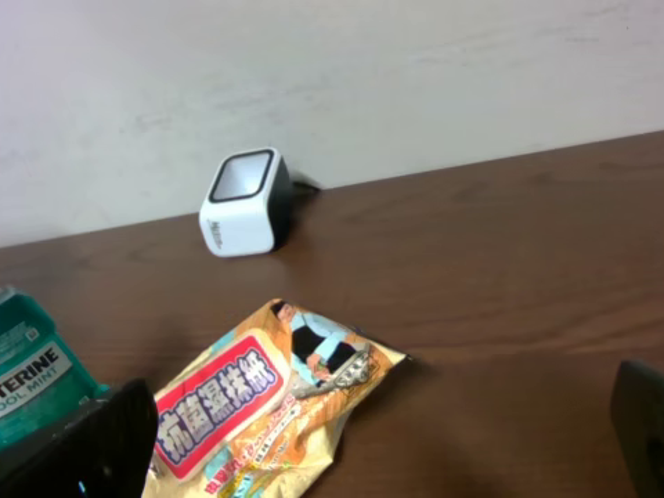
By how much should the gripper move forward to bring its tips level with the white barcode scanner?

Something like 40.0 cm.

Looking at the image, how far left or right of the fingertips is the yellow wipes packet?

For the yellow wipes packet: 6.7 cm to the left.

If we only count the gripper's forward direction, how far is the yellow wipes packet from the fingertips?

It's 13.0 cm.

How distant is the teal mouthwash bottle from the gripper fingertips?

The gap is 27.8 cm.

